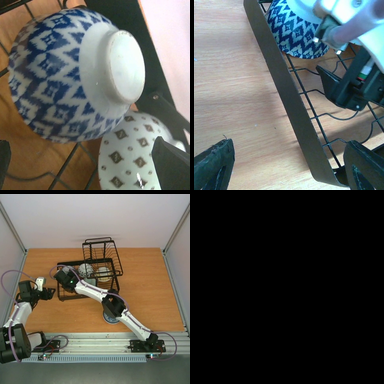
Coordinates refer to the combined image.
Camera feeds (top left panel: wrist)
- Give me the direct distance from the diamond bowl at column 133, row 159 to the blue-and-white patterned bowl at column 69, row 75.
A) 6.3 inches
B) 15.1 inches
C) 9.8 inches
D) 4.1 inches
- D) 4.1 inches
- Looking at the picture, what's the actual width of the blue-and-white patterned bowl at column 69, row 75?
A) 7.9 inches
B) 3.7 inches
- B) 3.7 inches
- how far away is the blue-and-white patterned bowl at column 69, row 75 from the camera in this shot
A) 2.0 inches
B) 3.5 inches
- B) 3.5 inches
